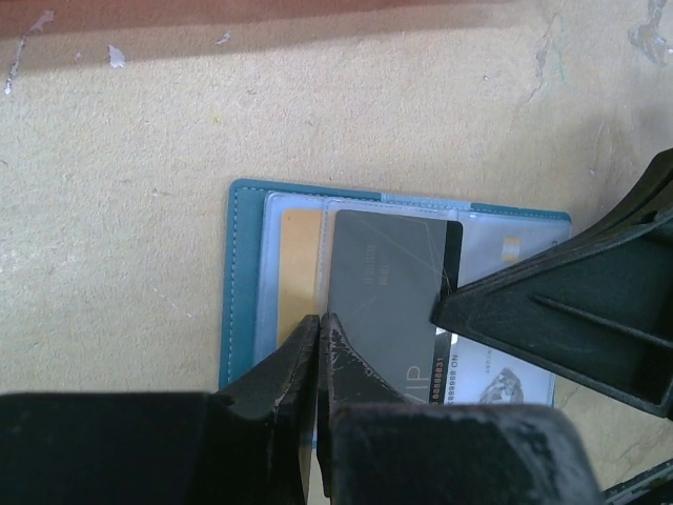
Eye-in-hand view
**what is distance of pixel (414,339) to the camera
Options: 378 mm | 826 mm | 173 mm**
173 mm

**What distance separates pixel (643,75) from pixel (29,195)?
Options: 296 mm | 209 mm | 418 mm**
296 mm

**camera to pixel (77,71) longer than camera to pixel (643,75)?
Options: No | Yes**
No

